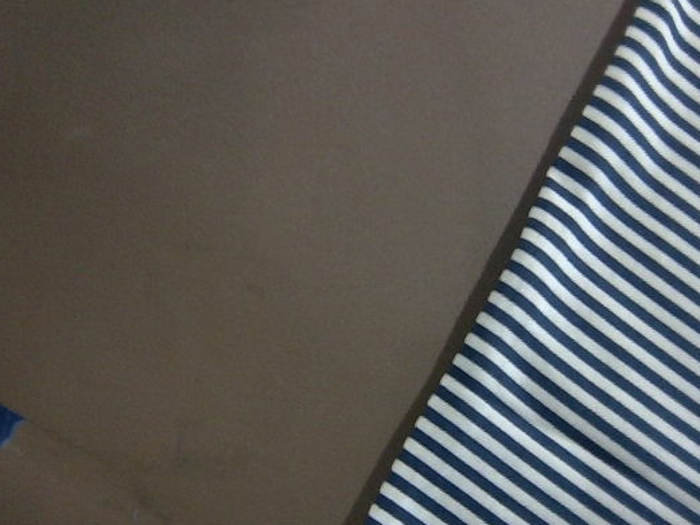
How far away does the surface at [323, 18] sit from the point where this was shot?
7 inches.

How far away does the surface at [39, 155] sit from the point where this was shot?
7 inches.

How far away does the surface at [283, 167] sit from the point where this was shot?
7 inches.

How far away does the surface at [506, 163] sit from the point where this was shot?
7 inches.

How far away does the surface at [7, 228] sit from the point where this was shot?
7 inches.

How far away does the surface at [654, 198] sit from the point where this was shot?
7 inches.

